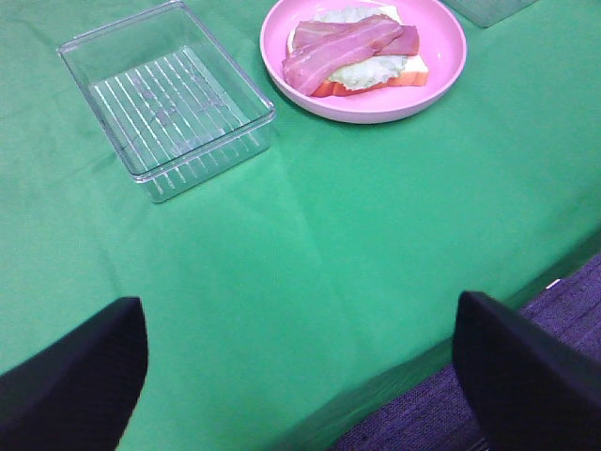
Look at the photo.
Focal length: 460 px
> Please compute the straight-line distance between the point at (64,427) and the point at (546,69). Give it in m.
~0.547m
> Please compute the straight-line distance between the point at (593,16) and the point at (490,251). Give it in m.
~0.355m
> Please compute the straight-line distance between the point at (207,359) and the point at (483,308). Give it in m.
~0.273m
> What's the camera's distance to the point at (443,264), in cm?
~38.0cm
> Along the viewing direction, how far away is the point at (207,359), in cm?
~34.0cm
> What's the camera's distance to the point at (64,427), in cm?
~8.1cm
